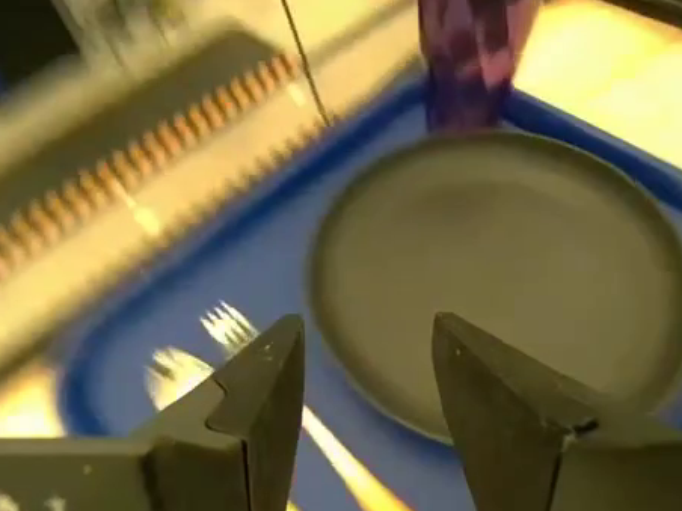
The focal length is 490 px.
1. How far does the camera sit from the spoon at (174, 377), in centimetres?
The depth is 34.1 centimetres.
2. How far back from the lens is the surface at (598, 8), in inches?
About 20.7 inches.
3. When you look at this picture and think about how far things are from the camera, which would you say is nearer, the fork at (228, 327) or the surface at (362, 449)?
Looks like the surface at (362, 449).
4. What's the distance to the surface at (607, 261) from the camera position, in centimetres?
The surface at (607, 261) sits about 34.4 centimetres away.
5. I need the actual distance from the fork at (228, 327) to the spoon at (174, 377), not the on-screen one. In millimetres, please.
Roughly 51 millimetres in a straight line.
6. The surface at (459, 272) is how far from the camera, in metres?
About 0.362 metres from the camera.
